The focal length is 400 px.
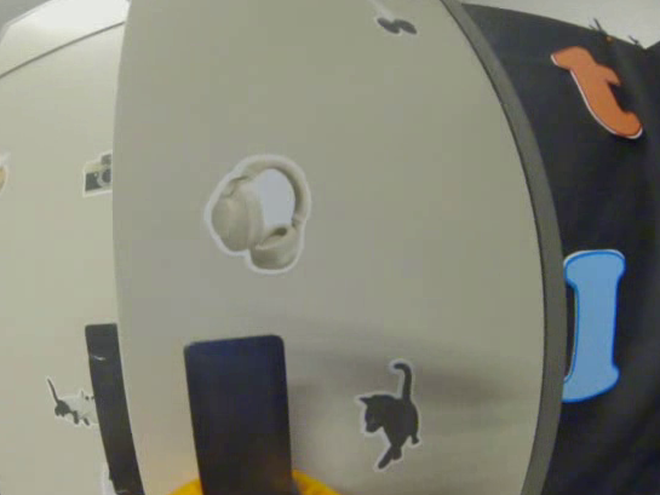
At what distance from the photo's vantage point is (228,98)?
15.5 centimetres

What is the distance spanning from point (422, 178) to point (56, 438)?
0.244m

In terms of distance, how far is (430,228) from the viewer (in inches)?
6.04

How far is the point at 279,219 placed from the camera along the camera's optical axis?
0.148m

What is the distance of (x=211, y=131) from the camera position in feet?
0.497

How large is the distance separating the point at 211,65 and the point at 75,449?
239mm

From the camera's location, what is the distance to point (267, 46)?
0.527 ft

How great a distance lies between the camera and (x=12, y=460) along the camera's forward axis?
145mm

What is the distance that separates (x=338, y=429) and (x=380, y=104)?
0.508 ft

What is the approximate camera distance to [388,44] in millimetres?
172

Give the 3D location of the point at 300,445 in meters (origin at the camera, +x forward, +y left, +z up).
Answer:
(0.135, 0.009, -0.089)

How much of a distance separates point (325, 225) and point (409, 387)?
0.079 meters

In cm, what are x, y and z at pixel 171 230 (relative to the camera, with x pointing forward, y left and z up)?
(14.2, 6.1, 0.9)

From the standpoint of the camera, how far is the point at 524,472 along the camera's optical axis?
0.474ft

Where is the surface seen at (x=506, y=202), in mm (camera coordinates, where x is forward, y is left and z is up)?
(159, -79, 25)

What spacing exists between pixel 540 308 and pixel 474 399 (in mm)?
55

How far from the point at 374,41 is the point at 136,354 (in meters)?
0.198

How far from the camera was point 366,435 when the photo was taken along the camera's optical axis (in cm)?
13.9
